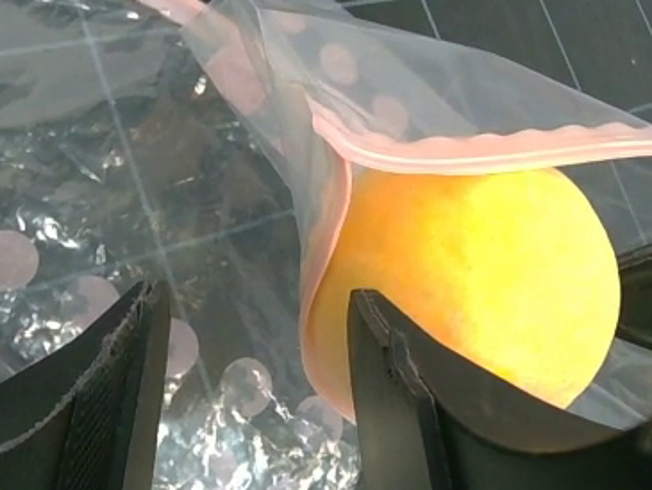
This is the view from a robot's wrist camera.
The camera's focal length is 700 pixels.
Query: On screen, is the pink zipper strip near (488, 152) positioned down or up compared with the peach near (488, 267)?
Result: Up
Query: Say right or left: which way should the pink zipper strip near (488, 152) move to be centred horizontally in this photo?
Result: Left
Query: Which sideways direction is toward the peach near (488, 267) for the gripper, left or right?
Result: Right
